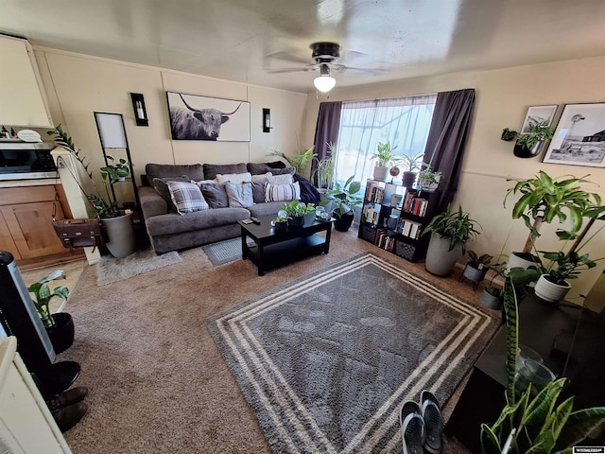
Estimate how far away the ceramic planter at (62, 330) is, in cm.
156.5
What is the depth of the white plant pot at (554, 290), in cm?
157.2
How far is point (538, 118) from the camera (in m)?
2.127
